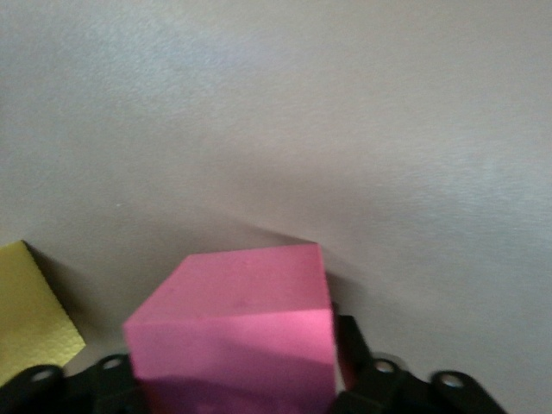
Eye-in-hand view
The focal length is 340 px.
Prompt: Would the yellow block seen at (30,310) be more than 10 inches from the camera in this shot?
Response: Nope.

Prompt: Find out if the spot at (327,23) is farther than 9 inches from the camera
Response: Nope.

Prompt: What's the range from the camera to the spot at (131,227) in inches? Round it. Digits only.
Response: 6

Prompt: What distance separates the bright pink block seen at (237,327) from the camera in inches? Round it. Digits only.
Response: 4

